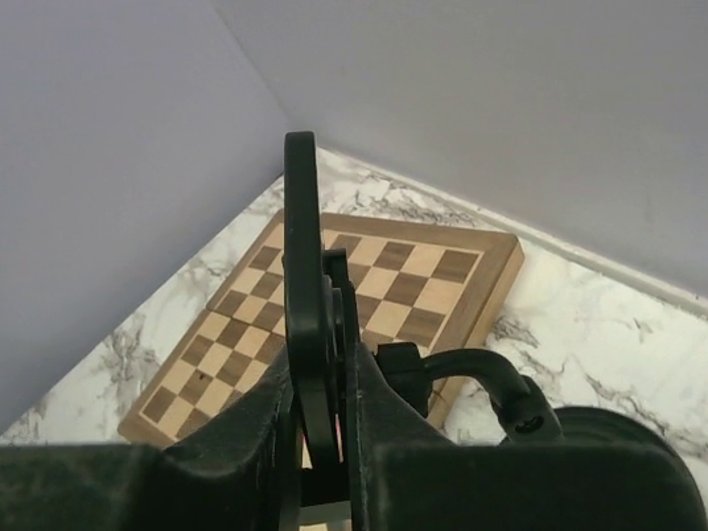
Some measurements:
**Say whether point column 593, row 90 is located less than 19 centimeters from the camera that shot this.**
No

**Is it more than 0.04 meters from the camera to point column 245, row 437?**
Yes

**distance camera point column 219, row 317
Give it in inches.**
20.2 inches

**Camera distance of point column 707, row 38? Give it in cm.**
21.3 centimeters

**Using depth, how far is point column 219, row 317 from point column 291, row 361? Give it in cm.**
43.1 centimeters

